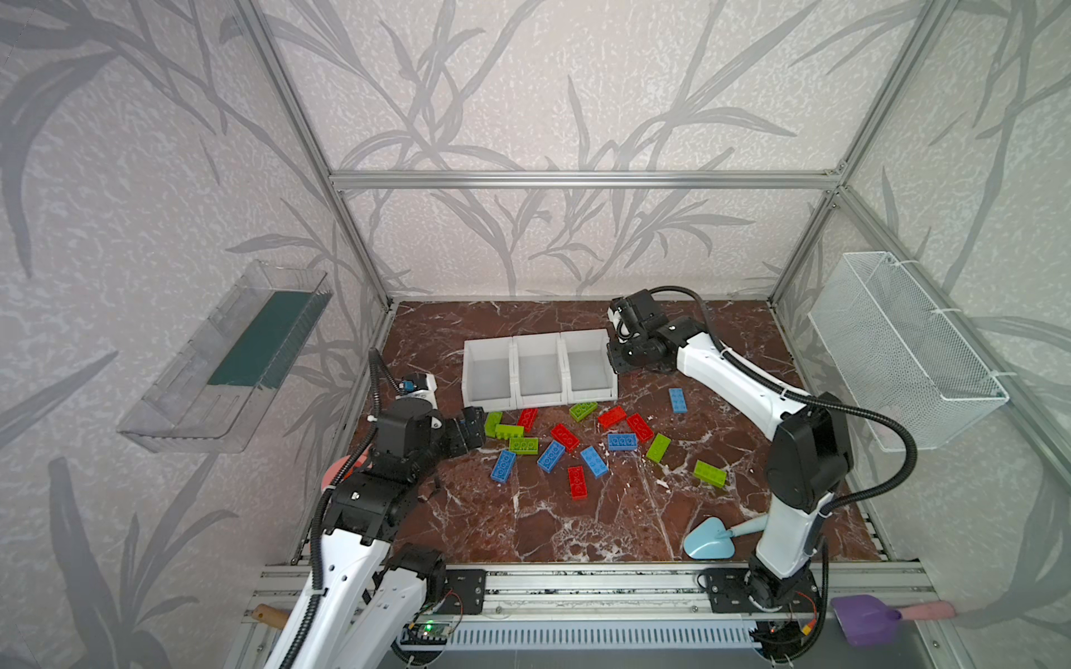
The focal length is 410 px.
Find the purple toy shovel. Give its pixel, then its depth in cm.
(864, 620), 71.4 cm
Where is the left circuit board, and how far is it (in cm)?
(409, 631), 71.1 cm
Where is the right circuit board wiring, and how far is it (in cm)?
(781, 640), 73.3 cm
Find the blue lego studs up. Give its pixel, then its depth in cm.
(596, 464), 89.3 cm
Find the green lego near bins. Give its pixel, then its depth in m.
(582, 411), 0.973 m
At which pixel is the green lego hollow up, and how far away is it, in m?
(517, 446), 0.919 m
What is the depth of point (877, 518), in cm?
88.1
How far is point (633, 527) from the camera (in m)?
0.826
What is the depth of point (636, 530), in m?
0.821
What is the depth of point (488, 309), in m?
1.213
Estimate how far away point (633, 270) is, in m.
1.205
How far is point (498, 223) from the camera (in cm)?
107.5
